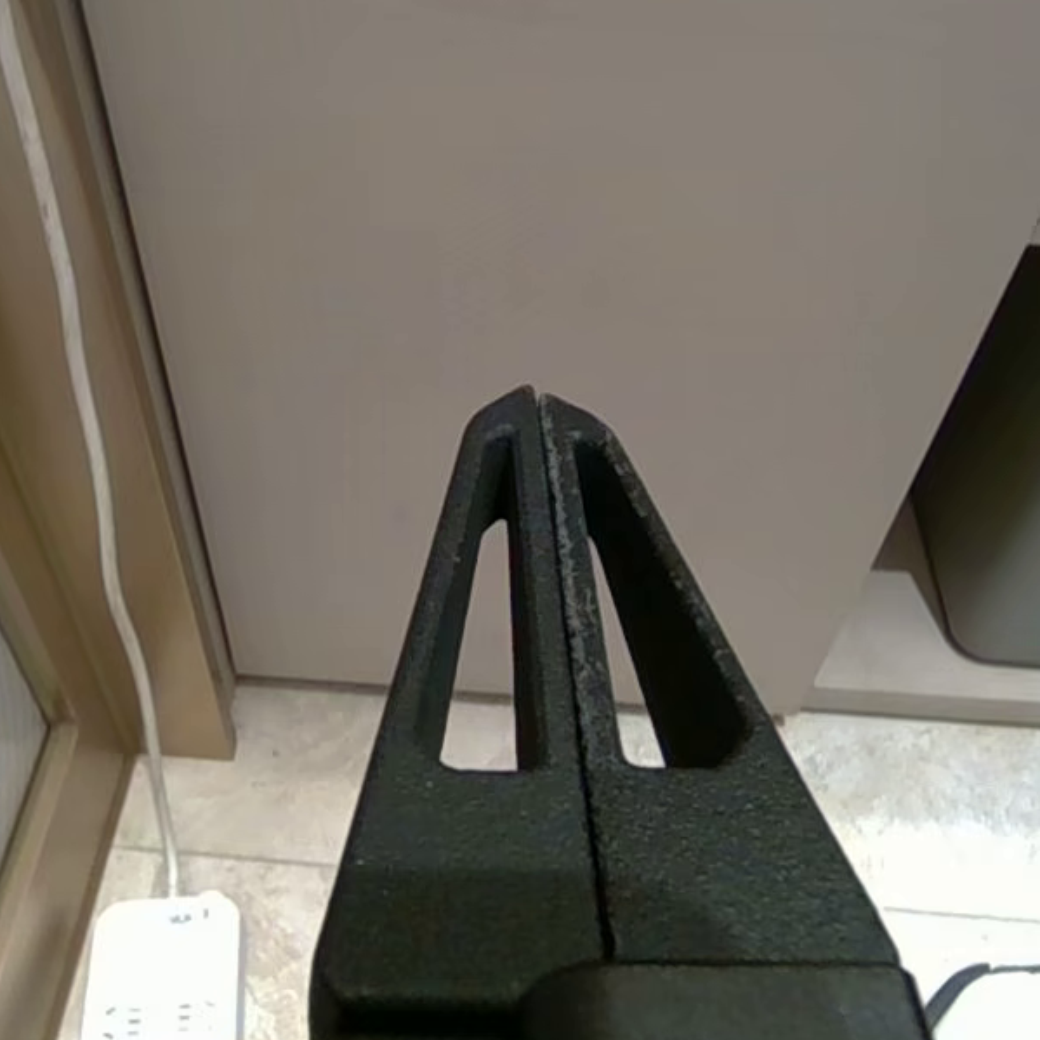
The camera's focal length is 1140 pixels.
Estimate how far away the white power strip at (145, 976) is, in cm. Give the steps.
Physical span ≈ 9.7 cm
Endpoints: (87, 975), (240, 978)
Span in the image = sqrt((240 - 87)^2 + (978 - 975)^2) = 153 px
Distance from the camera = focal length * physical span / span in the image = 1140 * 9.7 / 153 = 72.3 cm
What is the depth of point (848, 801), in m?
0.809
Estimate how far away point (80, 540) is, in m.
0.664
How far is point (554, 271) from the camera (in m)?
0.544
